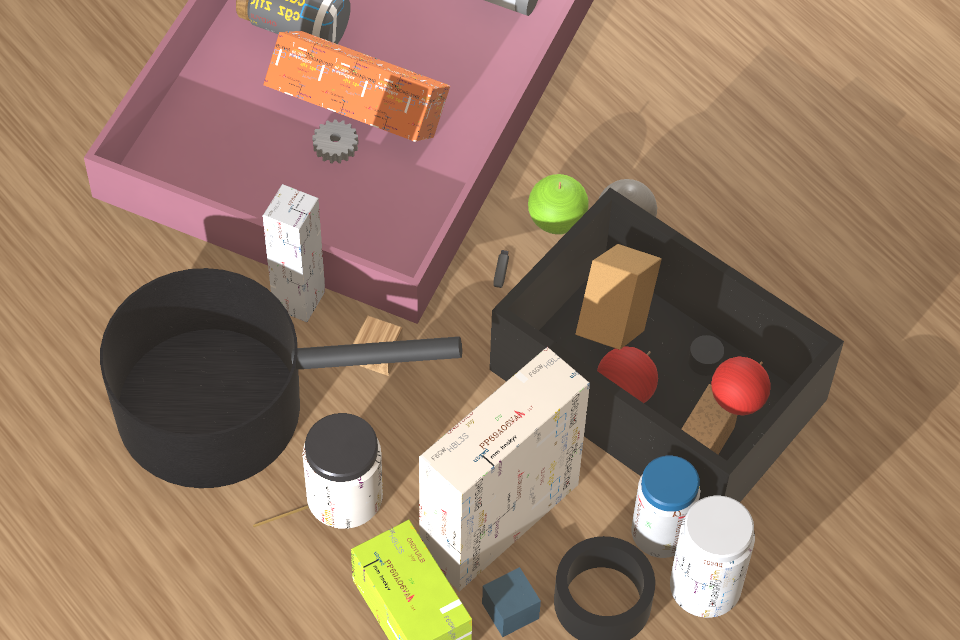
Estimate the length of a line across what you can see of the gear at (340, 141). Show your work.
True size ≈ 5.0 cm
Edge pixels: (313, 141), (357, 141)
Size in pixels = 357 - 313 = 44 px
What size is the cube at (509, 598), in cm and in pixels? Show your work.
True size ≈ 5.6 cm
Edge pixels: (499, 577), (523, 626)
Size in pixels = sqrt((523 - 499)^2 + (626 - 577)^2) = 55 px
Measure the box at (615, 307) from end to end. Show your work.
True size ≈ 10.8 cm
Edge pixels: (606, 344), (630, 248)
Size in pixels = sqrt((630 - 606)^2 + (344 - 248)^2) = 99 px
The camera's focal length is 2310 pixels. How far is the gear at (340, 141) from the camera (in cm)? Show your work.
Depth = focal length * true size / size in pixels = 2310 * 5.0 / 44 = 262.5 cm
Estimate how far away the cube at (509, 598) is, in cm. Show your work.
Depth = focal length * true size / size in pixels = 2310 * 5.6 / 55 = 235.2 cm
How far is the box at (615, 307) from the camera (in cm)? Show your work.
Depth = focal length * true size / size in pixels = 2310 * 10.8 / 99 = 252.0 cm
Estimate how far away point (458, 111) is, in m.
2.64
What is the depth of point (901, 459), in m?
2.42
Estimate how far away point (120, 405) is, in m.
2.30
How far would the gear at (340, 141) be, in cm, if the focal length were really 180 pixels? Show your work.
Depth = focal length * true size / size in pixels = 180 * 5.0 / 44 = 20.5 cm
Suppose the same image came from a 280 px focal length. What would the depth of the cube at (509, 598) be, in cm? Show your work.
Depth = focal length * true size / size in pixels = 280 * 5.6 / 55 = 28.5 cm
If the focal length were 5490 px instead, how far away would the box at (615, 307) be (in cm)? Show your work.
Depth = focal length * true size / size in pixels = 5490 * 10.8 / 99 = 598.9 cm
